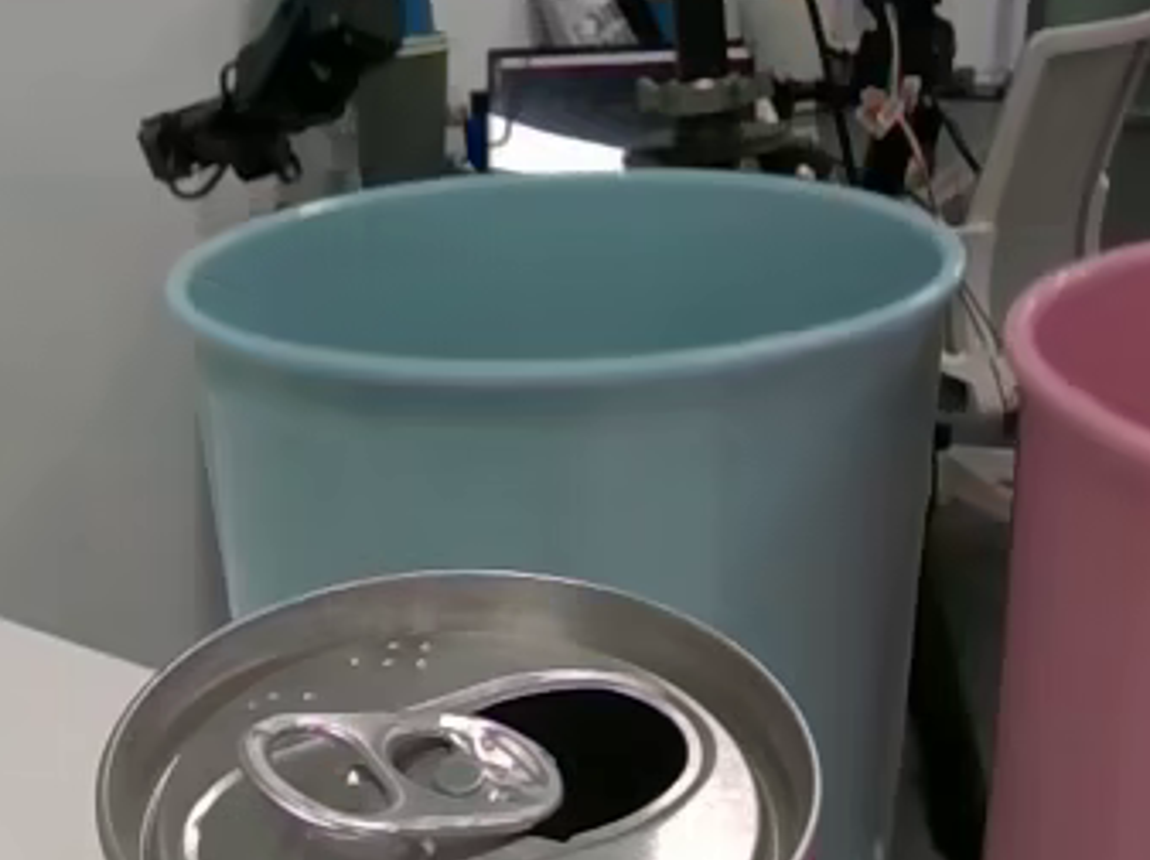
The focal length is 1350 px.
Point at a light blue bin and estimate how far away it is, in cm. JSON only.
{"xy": [755, 414], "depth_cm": 21.7}
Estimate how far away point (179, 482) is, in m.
1.905
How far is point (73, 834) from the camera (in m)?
0.464
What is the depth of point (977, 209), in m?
2.022
